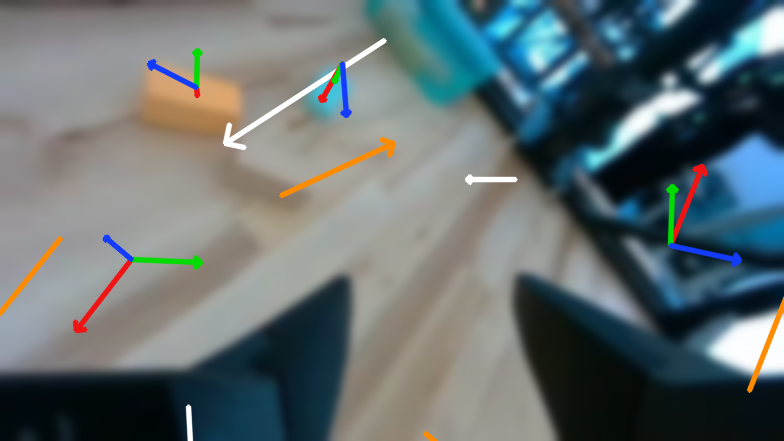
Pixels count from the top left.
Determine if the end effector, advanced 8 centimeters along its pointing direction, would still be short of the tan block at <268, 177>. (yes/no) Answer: Yes
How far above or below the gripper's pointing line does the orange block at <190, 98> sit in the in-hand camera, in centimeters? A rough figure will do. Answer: up 4
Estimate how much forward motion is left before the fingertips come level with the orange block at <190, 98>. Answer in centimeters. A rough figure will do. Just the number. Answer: 19
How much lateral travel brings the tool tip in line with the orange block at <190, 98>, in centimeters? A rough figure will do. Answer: left 15
